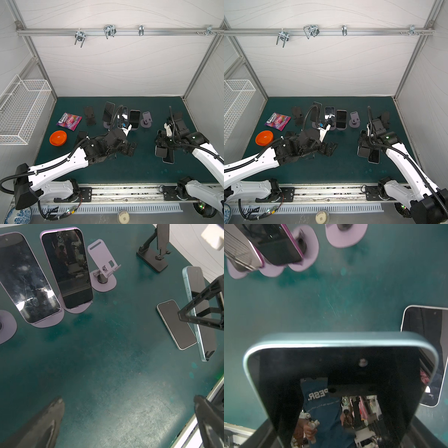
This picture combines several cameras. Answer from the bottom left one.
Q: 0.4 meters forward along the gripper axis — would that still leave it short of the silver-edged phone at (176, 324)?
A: No.
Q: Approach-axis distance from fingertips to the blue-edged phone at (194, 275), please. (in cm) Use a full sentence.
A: In the gripper's forward direction, the gap from the tips to the blue-edged phone at (194, 275) measures 16.0 centimeters.
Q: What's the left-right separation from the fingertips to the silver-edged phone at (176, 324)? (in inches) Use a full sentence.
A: Laterally, the silver-edged phone at (176, 324) lies away from the gripper tips by 6.0 inches to the right.
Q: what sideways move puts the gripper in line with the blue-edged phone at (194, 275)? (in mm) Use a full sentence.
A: To line the gripper up with the blue-edged phone at (194, 275), it needs to move 108 millimeters to the right.
